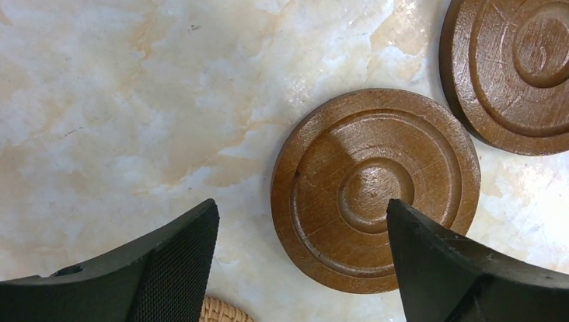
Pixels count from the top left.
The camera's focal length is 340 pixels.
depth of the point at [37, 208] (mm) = 168
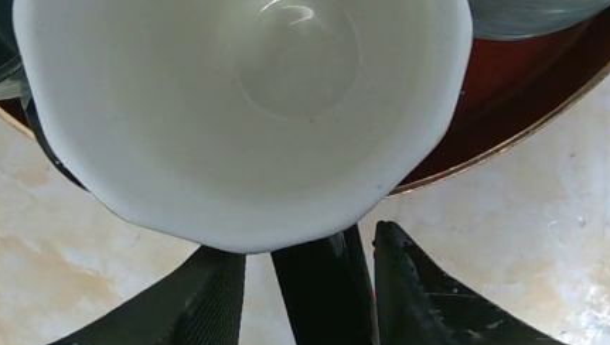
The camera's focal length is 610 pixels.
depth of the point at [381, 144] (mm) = 109
